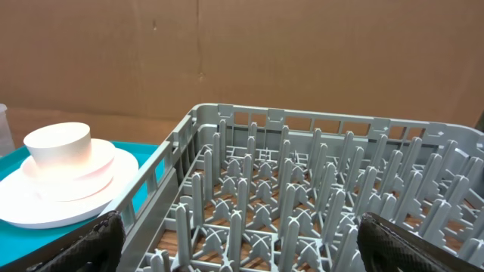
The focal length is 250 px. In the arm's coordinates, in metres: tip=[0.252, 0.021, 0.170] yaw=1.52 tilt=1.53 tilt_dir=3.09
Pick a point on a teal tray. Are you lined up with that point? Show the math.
Teal tray: at (20, 240)
Where the gripper would land, going straight down: below the picture
Error right in the picture: about -0.255 m
Error up in the picture: about 0.131 m
Picture right, in the arm's axes = (cos(yaw), sin(yaw)) = (cos(1.52), sin(1.52)) = (0.051, 0.999)
Picture up, in the arm's axes = (-sin(yaw), cos(yaw)) = (-0.999, 0.051)
Move = error right * picture right + error up * picture up = -0.255 * (0.051, 0.999) + 0.131 * (-0.999, 0.051) = (-0.144, -0.248) m
New position = tip + move = (0.252, 0.021) + (-0.144, -0.248) = (0.108, -0.227) m
Length of the move = sqrt((-0.144)^2 + (-0.248)^2) = 0.287 m
Lined up (within 0.02 m)? 0.287 >= 0.02, so no
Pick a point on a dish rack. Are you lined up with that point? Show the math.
Dish rack: at (265, 192)
Where the gripper would land, going straight down: below the picture
Error right in the picture: about 0.042 m
Error up in the picture: about 0.218 m
Picture right, in the arm's axes = (cos(yaw), sin(yaw)) = (cos(1.52), sin(1.52)) = (0.051, 0.999)
Picture up, in the arm's axes = (-sin(yaw), cos(yaw)) = (-0.999, 0.051)
Move = error right * picture right + error up * picture up = 0.042 * (0.051, 0.999) + 0.218 * (-0.999, 0.051) = (-0.216, 0.053) m
New position = tip + move = (0.252, 0.021) + (-0.216, 0.053) = (0.036, 0.074) m
Length of the move = sqrt((-0.216)^2 + 0.053^2) = 0.222 m
Lined up (within 0.02 m)? 0.222 >= 0.02, so no
